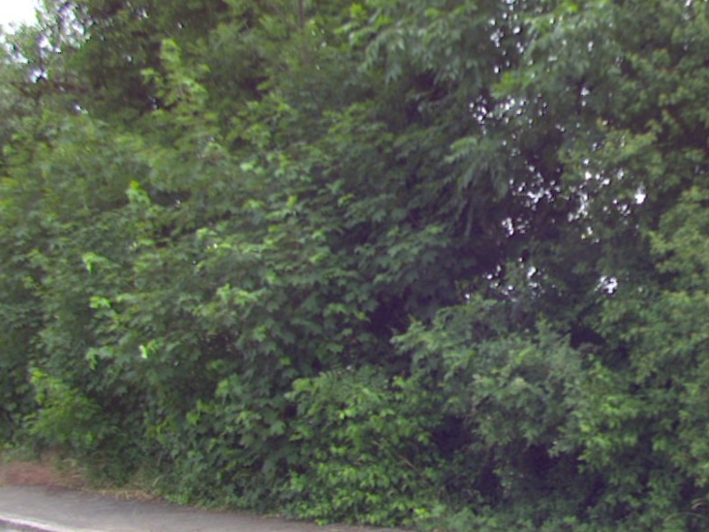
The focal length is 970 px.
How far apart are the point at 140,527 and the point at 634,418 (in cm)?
581

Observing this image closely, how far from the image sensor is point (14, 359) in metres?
16.7

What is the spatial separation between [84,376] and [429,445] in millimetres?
6474

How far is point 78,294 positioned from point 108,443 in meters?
2.14

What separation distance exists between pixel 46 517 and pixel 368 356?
177 inches

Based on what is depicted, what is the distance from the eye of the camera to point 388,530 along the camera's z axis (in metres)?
9.23

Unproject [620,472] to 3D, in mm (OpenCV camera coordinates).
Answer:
(2286, 1713, 7979)

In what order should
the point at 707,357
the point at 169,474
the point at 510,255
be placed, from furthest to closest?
the point at 169,474, the point at 510,255, the point at 707,357

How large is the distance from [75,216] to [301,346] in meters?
6.29

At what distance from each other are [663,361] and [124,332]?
21.0ft

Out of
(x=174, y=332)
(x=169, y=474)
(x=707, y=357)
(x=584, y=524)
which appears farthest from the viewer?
(x=169, y=474)

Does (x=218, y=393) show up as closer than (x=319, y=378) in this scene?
No

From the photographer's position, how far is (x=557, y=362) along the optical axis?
802 centimetres

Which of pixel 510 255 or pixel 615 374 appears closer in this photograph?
pixel 615 374

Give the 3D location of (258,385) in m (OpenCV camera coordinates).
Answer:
(-1.10, 1.35, 11.45)

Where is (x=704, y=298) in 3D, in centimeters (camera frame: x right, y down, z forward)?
(264, 22, 705)

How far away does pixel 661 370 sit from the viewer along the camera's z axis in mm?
8224

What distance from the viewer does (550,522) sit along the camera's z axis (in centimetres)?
865

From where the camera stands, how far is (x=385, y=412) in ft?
32.3

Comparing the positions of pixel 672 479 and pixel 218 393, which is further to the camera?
pixel 218 393

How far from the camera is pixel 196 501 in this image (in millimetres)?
12254

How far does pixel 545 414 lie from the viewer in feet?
27.6

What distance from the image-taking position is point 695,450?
7369mm
